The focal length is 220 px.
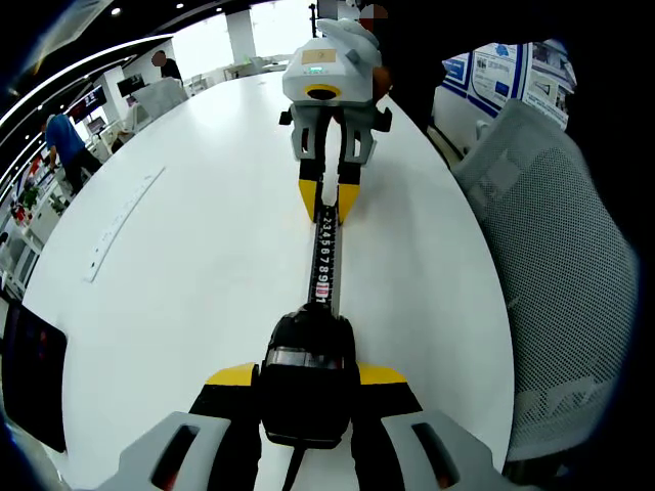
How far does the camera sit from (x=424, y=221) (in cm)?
24.5

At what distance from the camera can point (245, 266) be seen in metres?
0.218

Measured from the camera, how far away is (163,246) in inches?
9.48

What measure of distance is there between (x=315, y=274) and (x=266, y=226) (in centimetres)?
8.9

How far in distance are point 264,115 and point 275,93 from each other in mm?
289

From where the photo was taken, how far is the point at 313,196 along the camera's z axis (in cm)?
22.2

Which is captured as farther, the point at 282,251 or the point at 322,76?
the point at 282,251

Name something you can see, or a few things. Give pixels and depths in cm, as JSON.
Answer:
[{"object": "black case", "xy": [309, 349], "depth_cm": 9.1}]

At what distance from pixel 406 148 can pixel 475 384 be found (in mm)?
392

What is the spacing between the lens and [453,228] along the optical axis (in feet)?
0.784

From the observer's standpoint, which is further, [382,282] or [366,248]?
[366,248]

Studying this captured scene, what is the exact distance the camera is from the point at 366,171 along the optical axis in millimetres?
304

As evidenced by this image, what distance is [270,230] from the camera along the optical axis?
24.3cm

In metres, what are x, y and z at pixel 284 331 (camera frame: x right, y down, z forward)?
(-0.015, 0.033, 0.100)

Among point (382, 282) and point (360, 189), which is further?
point (360, 189)

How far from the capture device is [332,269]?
20.4 centimetres

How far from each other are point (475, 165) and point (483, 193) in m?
0.055

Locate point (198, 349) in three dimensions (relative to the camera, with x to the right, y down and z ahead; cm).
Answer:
(-10.8, 8.1, 17.0)
